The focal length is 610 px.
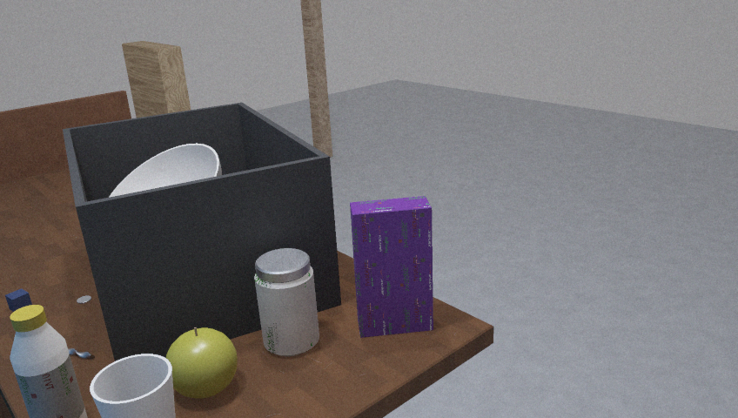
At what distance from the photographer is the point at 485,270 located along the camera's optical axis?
2.731 meters

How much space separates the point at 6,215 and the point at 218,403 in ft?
2.745

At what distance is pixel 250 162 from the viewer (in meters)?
1.110

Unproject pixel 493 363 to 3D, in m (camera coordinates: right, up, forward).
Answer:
(0.434, -0.537, 2.112)

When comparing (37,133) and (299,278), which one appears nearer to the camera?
(299,278)

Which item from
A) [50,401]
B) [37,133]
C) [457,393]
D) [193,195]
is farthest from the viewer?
[457,393]

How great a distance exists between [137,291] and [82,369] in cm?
13.5

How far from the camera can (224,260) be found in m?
0.756

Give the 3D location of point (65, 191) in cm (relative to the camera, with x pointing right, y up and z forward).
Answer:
(-68.5, 4.0, 137.2)

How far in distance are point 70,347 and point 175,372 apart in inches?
9.13

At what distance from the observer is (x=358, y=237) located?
72.9cm

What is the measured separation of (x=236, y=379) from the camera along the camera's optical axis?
0.719m

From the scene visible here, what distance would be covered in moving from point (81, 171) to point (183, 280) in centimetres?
40.1

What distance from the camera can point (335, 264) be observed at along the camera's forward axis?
32.82 inches

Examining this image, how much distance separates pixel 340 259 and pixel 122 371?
44.8 centimetres

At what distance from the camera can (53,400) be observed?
0.621 m

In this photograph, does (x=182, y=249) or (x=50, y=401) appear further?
(x=182, y=249)

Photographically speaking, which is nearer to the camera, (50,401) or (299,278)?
(50,401)

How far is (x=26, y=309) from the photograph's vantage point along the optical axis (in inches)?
24.08

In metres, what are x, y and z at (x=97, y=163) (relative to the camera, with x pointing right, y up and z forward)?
(-0.457, 0.077, 1.020)

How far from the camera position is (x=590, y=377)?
2.018m

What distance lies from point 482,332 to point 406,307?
0.342 feet

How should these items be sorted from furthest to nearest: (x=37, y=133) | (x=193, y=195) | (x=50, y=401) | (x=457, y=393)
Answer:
(x=457, y=393), (x=37, y=133), (x=193, y=195), (x=50, y=401)
